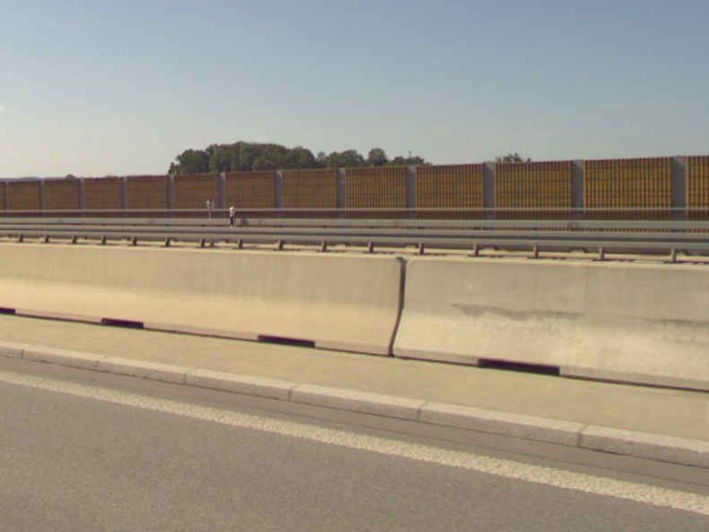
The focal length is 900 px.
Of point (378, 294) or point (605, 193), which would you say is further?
point (605, 193)

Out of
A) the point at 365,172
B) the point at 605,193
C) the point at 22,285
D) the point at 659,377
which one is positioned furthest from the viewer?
the point at 365,172

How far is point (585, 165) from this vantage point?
2178 centimetres

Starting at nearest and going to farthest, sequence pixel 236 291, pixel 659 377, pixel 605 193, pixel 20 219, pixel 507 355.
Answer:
pixel 659 377, pixel 507 355, pixel 236 291, pixel 605 193, pixel 20 219

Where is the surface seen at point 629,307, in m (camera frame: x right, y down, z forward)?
(1.86, 0.26, 6.99)

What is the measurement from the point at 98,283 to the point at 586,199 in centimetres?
1472

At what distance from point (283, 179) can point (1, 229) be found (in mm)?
10958

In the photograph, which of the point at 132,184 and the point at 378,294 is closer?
the point at 378,294

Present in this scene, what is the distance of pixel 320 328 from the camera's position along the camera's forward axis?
7.99 m

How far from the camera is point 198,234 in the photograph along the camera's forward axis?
2532cm

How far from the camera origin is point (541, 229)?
21.5 metres

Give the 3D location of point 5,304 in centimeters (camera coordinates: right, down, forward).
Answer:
(-400, 47, 991)

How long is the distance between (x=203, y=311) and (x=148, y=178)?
20058mm

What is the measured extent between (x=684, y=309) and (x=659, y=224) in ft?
45.1

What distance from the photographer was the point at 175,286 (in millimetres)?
8896

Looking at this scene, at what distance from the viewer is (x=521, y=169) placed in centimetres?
2241

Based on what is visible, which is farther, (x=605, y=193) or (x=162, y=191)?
(x=162, y=191)

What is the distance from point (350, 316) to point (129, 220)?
21639 mm

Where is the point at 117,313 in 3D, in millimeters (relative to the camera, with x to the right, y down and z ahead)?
(-2420, 496, 9046)

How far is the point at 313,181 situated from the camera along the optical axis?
2501cm

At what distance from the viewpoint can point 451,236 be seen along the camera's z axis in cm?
2183

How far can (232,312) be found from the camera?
848cm

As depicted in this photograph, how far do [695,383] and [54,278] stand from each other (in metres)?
6.35
